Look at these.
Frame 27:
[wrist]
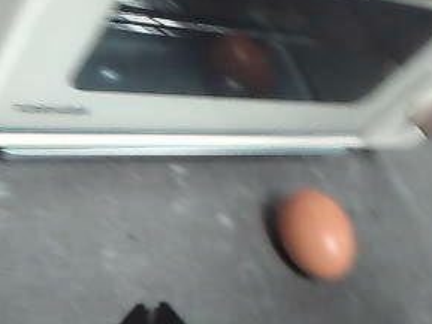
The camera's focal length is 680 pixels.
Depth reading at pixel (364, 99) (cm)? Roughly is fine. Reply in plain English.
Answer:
The depth at pixel (364, 99) is 46 cm.
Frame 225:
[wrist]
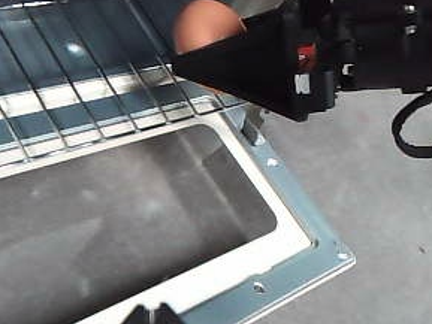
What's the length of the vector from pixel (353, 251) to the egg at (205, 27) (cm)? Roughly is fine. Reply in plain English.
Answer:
The actual distance between pixel (353, 251) and the egg at (205, 27) is close to 22 cm.
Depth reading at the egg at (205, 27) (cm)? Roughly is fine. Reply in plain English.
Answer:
In this image, the depth of the egg at (205, 27) is roughly 40 cm.
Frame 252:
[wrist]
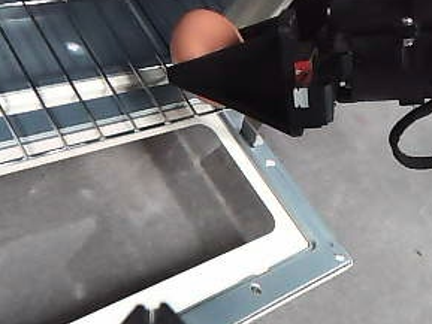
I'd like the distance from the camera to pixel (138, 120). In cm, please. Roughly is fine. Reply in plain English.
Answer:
Pixel (138, 120) has a depth from the camera of 43 cm.
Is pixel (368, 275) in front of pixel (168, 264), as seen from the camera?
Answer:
No.
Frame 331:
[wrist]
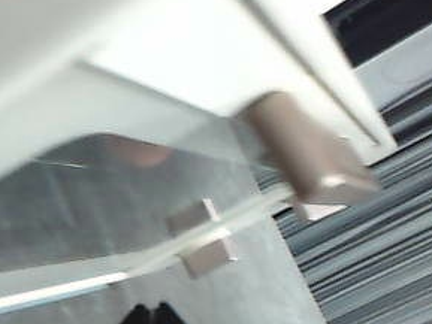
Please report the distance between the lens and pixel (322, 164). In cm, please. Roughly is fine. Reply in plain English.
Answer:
Measured from the camera, pixel (322, 164) is 16 cm away.
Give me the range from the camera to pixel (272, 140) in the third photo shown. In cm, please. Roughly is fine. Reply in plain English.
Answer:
From the look of it, pixel (272, 140) in the third photo shown is 55 cm from the camera.
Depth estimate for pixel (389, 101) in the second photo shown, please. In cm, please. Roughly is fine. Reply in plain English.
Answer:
The distance between the camera and pixel (389, 101) in the second photo shown comes out to 67 cm.
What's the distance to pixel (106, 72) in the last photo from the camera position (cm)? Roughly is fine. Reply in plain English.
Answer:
The range from the camera to pixel (106, 72) in the last photo is 11 cm.
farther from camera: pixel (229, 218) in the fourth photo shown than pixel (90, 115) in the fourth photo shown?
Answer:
Yes.
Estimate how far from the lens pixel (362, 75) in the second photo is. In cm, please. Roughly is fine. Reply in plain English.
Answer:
From where the picture was taken, pixel (362, 75) in the second photo is about 36 cm away.
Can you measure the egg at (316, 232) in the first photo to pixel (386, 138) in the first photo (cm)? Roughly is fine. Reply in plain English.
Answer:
Pixel (386, 138) in the first photo lies at a distance from the egg at (316, 232) in the first photo of about 13 cm.
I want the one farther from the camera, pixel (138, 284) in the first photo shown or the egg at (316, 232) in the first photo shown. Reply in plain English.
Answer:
Of pixel (138, 284) in the first photo shown and the egg at (316, 232) in the first photo shown, the more distant from the viewpoint is the egg at (316, 232) in the first photo shown.
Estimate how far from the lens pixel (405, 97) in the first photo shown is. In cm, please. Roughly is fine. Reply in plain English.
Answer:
Pixel (405, 97) in the first photo shown has a depth from the camera of 48 cm.
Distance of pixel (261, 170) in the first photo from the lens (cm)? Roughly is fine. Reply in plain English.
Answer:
Pixel (261, 170) in the first photo lies at roughly 48 cm from the camera.
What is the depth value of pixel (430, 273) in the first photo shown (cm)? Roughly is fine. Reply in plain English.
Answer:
The depth of pixel (430, 273) in the first photo shown is 52 cm.
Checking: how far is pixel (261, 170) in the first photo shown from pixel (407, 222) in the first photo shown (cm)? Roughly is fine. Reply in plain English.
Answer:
The vector from pixel (261, 170) in the first photo shown to pixel (407, 222) in the first photo shown has a length of 14 cm.
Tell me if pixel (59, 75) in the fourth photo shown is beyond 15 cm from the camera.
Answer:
No.
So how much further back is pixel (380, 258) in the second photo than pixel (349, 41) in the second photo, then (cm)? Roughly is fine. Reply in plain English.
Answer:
Behind pixel (349, 41) in the second photo, at a greater camera distance, sits pixel (380, 258) in the second photo, by 18 cm.
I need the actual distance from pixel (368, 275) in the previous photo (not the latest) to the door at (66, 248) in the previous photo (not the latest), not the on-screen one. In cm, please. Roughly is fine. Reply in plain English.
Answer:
Pixel (368, 275) in the previous photo (not the latest) and the door at (66, 248) in the previous photo (not the latest) sit about 24 cm from each other.
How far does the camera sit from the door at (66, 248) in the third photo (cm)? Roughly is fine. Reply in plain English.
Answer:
The z-distance from the camera to the door at (66, 248) in the third photo is 39 cm.
